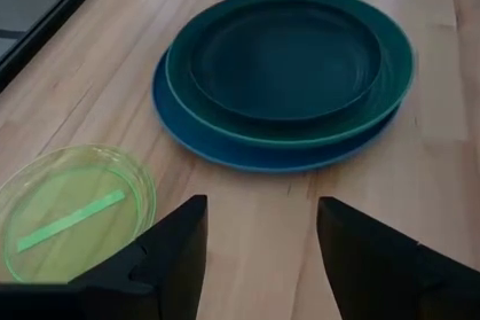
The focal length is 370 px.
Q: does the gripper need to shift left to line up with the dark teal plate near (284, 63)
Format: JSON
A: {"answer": false}
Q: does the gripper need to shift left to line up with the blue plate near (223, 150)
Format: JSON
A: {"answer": true}
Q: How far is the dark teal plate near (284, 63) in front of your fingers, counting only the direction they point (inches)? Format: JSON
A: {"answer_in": 12.7}
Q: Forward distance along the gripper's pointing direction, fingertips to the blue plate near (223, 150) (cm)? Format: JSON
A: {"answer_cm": 22.8}
